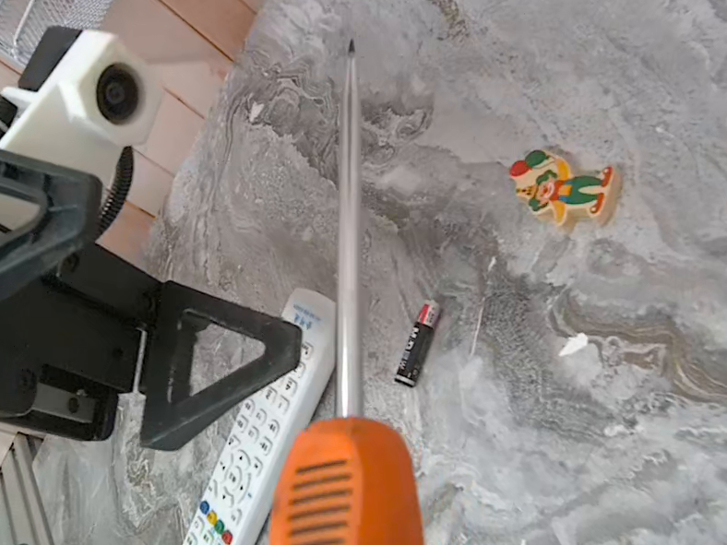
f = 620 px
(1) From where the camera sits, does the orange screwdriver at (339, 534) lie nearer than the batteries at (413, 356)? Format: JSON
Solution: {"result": true}
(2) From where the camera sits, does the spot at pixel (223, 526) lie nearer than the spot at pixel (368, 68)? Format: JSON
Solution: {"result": true}
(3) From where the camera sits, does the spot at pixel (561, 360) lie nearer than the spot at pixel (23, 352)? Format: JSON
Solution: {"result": false}
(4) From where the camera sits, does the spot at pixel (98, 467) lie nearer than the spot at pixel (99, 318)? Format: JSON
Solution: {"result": false}
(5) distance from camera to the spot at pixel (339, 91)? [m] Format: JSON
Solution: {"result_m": 0.47}
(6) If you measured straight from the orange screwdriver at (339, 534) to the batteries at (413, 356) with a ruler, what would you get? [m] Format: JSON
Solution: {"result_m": 0.23}
